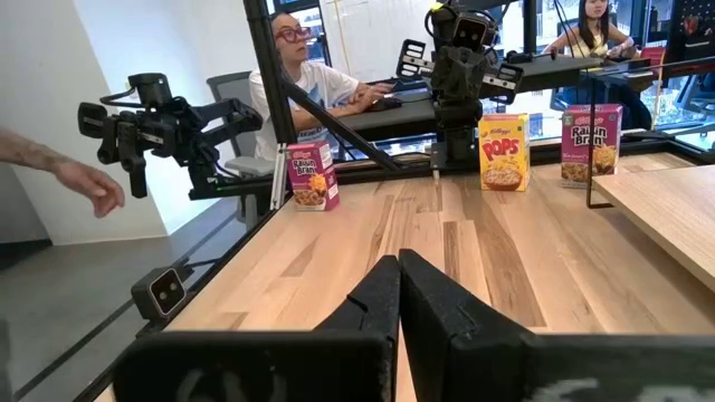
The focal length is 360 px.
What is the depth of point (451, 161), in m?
0.747
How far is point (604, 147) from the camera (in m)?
0.532
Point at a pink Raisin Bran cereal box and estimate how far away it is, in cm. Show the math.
Location: (308, 158)
Endpoints: (306, 143), (318, 210)
Size in the image = sqrt((318 - 306)^2 + (210 - 143)^2) = 68 px
Physical size ≈ 12.5 cm
Depth = focal length * physical size / size in the image = 360 * 12.5 / 68 = 66.2 cm
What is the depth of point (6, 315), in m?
2.343
